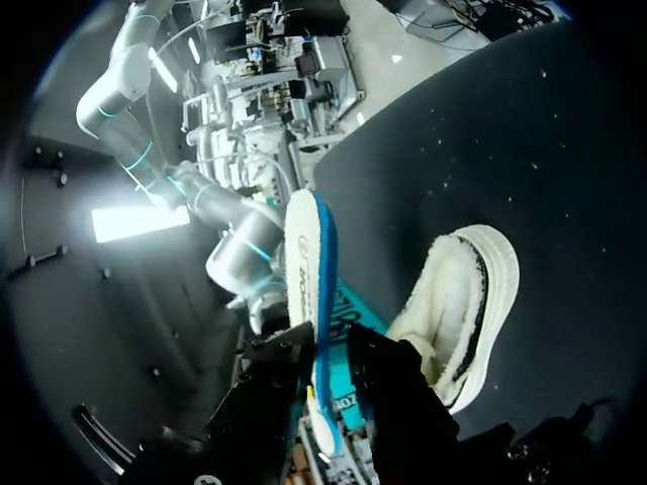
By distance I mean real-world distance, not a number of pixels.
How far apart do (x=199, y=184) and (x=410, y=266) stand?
0.49 metres

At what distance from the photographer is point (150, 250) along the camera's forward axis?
2.51 meters

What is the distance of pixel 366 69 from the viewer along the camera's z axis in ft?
3.91

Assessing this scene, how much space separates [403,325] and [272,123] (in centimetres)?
404.3

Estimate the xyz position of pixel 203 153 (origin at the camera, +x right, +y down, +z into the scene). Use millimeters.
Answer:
(-793, -603, 1081)

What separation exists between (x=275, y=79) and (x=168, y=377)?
13.226ft

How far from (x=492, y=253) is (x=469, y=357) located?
8.4 cm

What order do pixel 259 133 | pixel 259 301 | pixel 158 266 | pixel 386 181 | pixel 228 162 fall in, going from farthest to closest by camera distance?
pixel 259 133 > pixel 158 266 > pixel 228 162 > pixel 259 301 > pixel 386 181

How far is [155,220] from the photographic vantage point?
201.8 centimetres

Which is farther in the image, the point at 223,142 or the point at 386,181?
the point at 223,142

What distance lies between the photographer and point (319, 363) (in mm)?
99

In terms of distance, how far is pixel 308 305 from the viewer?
11.6 cm

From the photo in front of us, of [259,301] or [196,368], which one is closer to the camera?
[259,301]

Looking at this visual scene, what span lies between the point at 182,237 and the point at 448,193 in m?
4.67

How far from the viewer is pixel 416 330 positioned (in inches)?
7.51

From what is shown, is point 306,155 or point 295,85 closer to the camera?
point 306,155

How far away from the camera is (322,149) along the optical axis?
4.264 ft

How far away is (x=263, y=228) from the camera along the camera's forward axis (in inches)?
14.15

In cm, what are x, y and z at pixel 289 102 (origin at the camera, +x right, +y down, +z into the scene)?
(-62.5, -228.9, 274.2)

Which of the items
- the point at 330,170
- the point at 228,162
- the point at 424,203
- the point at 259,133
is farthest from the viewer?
the point at 259,133

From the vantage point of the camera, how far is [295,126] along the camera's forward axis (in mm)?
2847

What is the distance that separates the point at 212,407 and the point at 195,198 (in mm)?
3642

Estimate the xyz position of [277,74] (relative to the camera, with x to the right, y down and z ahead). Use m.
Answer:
(-0.482, -1.615, 1.446)
